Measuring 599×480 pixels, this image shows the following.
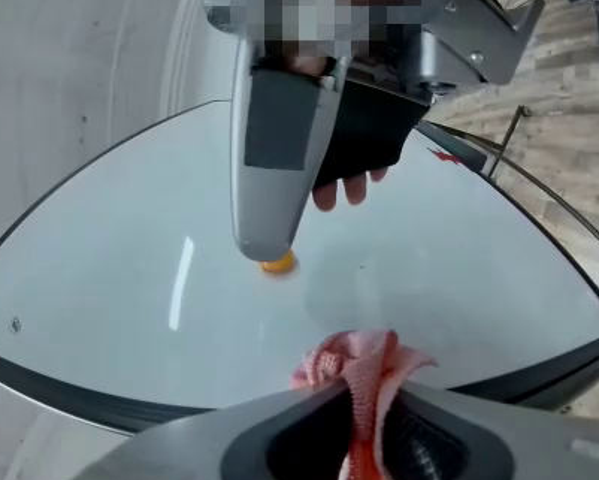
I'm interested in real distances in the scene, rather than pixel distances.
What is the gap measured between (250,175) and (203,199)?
22.1 centimetres

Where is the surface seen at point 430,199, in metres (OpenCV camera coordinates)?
(0.181, -0.061, 0.280)

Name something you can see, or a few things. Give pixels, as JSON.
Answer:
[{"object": "pink cloth", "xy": [360, 379]}]

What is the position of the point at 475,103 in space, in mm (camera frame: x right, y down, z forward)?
(1215, -1051, 1220)

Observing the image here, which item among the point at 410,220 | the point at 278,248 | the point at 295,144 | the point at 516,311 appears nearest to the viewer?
the point at 295,144

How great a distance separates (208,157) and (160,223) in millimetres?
197

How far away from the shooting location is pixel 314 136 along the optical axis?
70mm

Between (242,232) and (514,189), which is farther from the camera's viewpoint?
(514,189)

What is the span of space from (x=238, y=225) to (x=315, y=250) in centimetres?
11.1

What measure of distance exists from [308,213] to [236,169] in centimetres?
16.5

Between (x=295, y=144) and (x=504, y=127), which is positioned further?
(x=504, y=127)

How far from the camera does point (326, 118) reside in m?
0.07

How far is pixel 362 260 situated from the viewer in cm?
18.0

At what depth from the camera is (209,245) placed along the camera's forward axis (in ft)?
0.67

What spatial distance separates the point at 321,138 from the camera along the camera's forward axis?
0.232 ft

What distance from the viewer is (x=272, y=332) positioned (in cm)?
13.2

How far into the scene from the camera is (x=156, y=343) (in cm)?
12.9

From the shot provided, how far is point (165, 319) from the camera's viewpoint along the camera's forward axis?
0.14m
